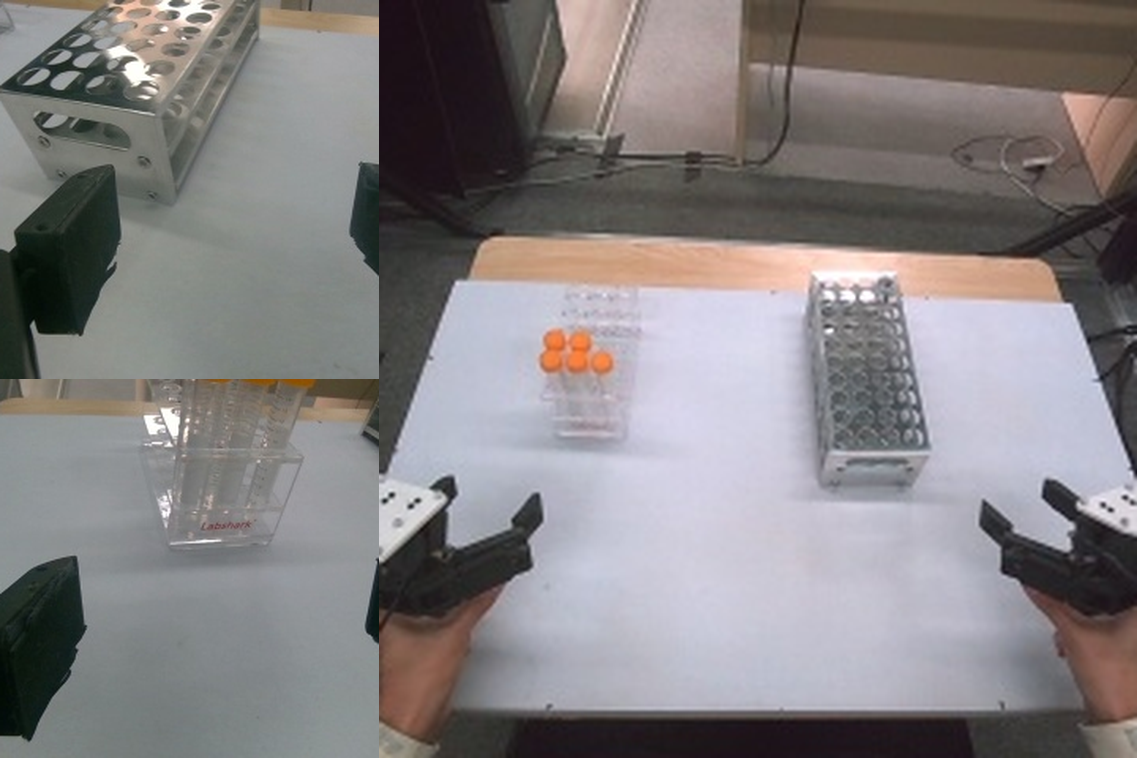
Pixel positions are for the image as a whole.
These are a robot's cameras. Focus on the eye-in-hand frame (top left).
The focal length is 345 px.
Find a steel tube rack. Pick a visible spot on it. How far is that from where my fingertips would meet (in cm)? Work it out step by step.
Where the fingertips would meet: pixel (238, 209), depth ~ 11.2 cm
Steel tube rack: pixel (136, 95), depth ~ 18.4 cm
Ahead = object depth - fingertip depth = 18.4 - 11.2 = 7.2 cm
Right of the fingertips ~ -4.9 cm
Down from the fingertips ~ -5.7 cm
Distance = sqrt(ahead**2 + right**2 + down**2) = sqrt(7.2**2 + (-4.9)**2 + (-5.7)**2) = 10.4 cm
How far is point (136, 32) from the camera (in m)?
0.234
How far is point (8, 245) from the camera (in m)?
0.212
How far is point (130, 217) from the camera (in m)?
0.222
